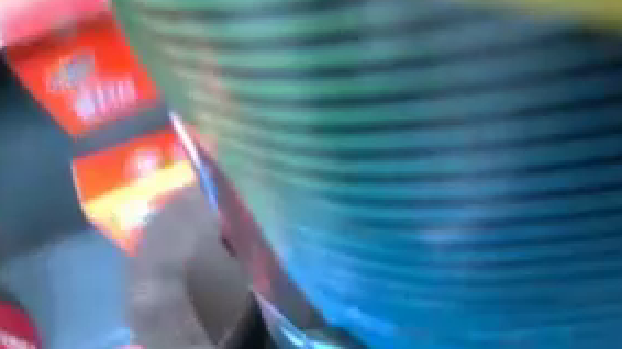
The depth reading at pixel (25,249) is 0.609 m.
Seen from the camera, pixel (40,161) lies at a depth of 0.633 m.
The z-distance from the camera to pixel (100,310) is 0.585 m.
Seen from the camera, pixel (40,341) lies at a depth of 0.579 m.
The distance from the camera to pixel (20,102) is 0.655 m.
